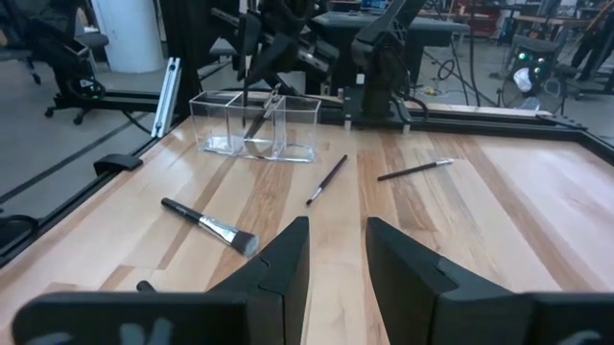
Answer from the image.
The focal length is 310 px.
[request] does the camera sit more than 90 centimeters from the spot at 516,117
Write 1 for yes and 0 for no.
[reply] 0
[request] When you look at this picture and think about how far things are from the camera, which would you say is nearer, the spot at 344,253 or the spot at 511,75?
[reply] spot at 344,253
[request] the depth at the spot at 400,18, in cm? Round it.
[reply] 51
